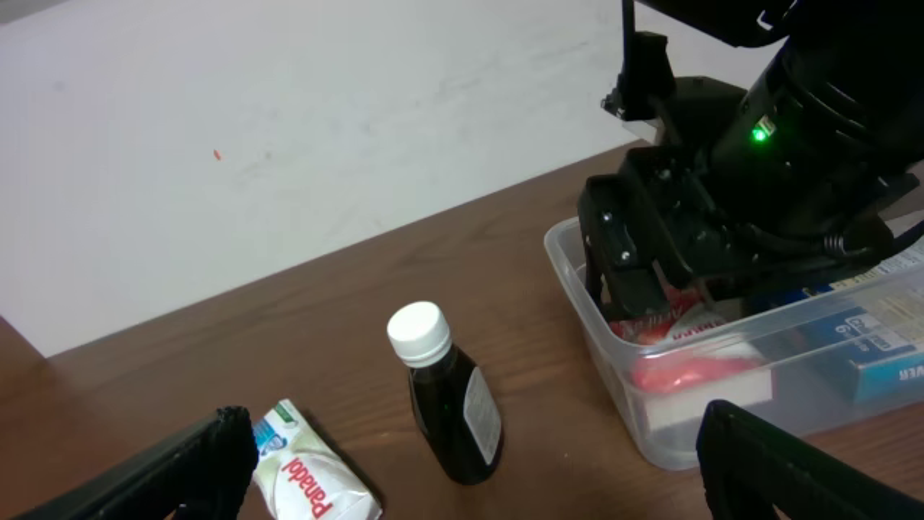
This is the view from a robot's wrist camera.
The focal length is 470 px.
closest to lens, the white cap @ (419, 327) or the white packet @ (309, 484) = The white cap.
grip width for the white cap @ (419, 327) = 1 in.
